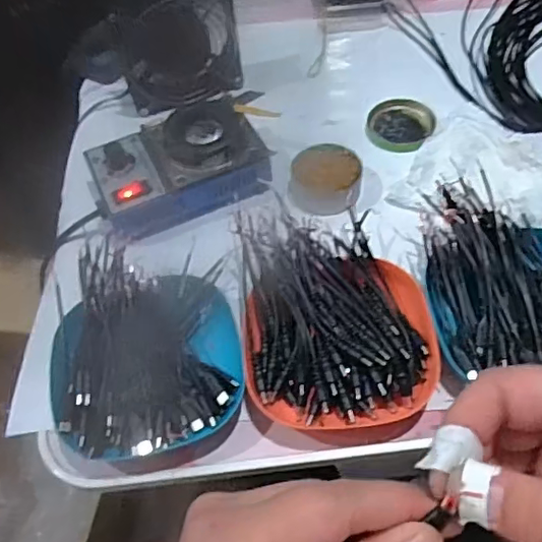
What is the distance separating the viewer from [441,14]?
68.9 centimetres

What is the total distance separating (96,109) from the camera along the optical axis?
0.63 m

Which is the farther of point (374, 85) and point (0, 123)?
point (0, 123)

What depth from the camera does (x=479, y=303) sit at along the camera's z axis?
440 millimetres

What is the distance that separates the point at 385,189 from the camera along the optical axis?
540mm

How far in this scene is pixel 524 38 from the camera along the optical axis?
648 mm

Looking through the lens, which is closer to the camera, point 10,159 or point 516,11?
point 516,11

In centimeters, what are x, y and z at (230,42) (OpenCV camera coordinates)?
(-4.2, -23.6, 61.8)

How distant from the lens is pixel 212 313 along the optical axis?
46.6 cm

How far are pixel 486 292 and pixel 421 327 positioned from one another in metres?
0.06

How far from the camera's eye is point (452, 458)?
19.1 cm

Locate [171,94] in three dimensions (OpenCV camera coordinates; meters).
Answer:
(-0.103, -0.183, 0.621)

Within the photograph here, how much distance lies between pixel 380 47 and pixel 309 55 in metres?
0.08

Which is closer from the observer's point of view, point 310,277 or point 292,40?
point 310,277

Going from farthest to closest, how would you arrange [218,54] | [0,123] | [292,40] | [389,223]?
[0,123], [292,40], [218,54], [389,223]

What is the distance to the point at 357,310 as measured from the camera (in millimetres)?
436

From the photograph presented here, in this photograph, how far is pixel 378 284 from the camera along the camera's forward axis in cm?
45.6

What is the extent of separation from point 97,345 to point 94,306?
32 mm

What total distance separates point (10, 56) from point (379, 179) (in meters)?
0.90

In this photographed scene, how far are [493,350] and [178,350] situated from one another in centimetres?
23.3

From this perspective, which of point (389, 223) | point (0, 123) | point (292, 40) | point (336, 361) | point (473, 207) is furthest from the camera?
point (0, 123)

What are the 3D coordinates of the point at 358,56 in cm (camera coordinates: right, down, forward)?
(9.7, -23.6, 65.6)

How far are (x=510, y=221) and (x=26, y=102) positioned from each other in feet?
3.37
